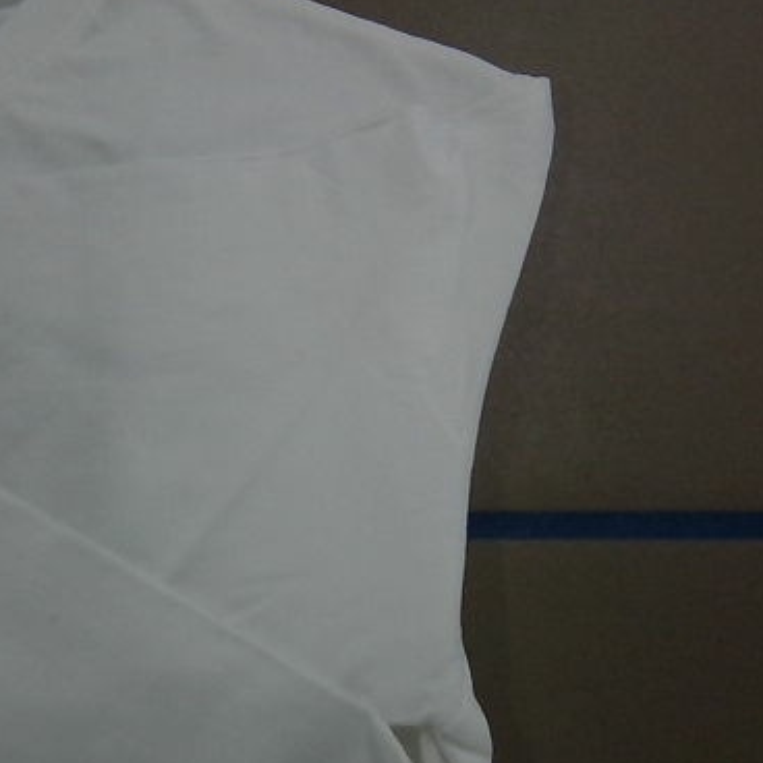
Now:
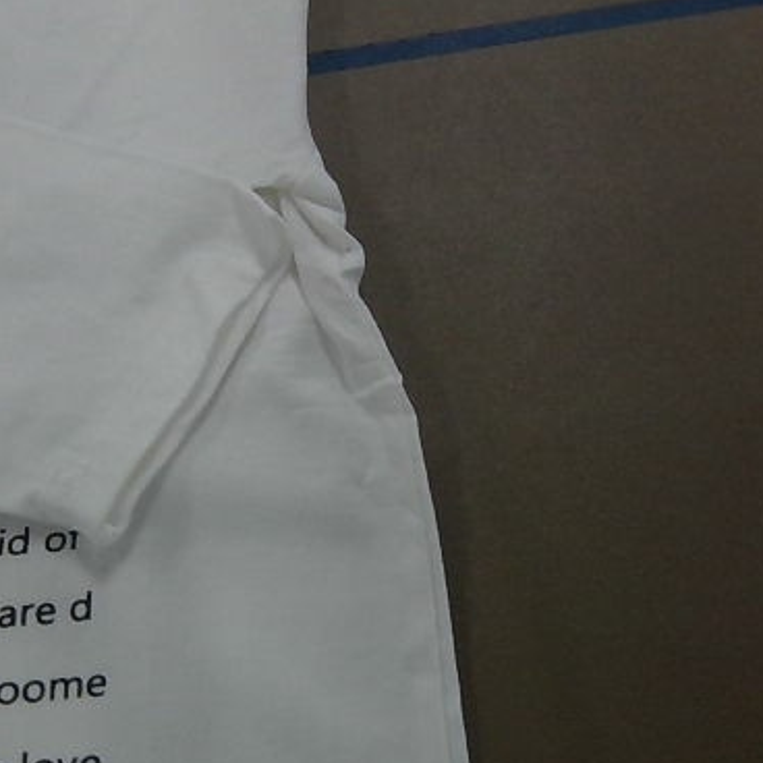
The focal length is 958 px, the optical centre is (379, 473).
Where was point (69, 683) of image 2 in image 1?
out of view
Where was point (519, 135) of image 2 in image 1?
[691, 674]
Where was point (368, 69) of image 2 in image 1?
[529, 548]
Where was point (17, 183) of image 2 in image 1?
[114, 646]
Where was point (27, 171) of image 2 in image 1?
[128, 630]
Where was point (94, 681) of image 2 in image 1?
out of view
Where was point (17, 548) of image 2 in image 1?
out of view
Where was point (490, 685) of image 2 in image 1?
out of view
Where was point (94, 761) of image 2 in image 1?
out of view
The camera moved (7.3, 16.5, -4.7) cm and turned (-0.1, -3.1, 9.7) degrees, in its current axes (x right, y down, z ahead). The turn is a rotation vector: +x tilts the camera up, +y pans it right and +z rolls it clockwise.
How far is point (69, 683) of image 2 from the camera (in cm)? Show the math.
Same point in image 1: out of view, so can't triangulate
Estimated depth ≈ 27.8 cm
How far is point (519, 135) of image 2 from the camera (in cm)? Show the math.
Same point in image 1: (691, 674)
Lens distortion: small
Without the rotation = (691, 674) rotated by (0.1, 3.1, -9.7) degrees = (779, 615)
Disparity in y = 615 - 135 = 480 px
Pixels from centre = 615 - 473 = 142 px
Depth = (focal length · move down - pixels from centre · move ahead) / disparity = (958 · 16.5 - 142 · (-4.7)) / 480 = (15807 - (-667.4)) / 480 = 16474.4 / 480 = 34.3 cm
